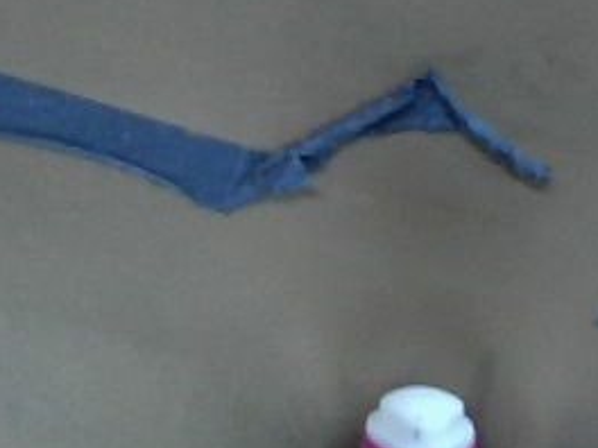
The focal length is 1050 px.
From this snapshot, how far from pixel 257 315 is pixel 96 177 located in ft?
0.098

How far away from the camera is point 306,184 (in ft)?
0.478

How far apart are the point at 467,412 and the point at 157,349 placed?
46 mm

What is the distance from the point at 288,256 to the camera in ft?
0.488

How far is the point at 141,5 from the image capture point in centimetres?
13.9

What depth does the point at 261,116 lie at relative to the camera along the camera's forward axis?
14.3 cm

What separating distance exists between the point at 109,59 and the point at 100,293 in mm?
33

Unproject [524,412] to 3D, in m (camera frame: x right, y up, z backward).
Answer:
(0.033, -0.028, -0.155)

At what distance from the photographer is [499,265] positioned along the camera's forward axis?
0.148m

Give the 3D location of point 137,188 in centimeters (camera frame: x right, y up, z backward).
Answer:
(-2.2, 0.5, -14.7)

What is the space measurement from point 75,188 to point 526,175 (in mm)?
63

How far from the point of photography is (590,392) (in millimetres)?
154

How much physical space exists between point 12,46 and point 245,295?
1.83 inches

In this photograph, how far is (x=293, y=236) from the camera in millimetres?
148

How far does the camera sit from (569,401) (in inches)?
6.07

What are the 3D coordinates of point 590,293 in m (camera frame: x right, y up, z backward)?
(0.042, -0.010, -0.149)

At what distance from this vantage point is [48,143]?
0.145 meters
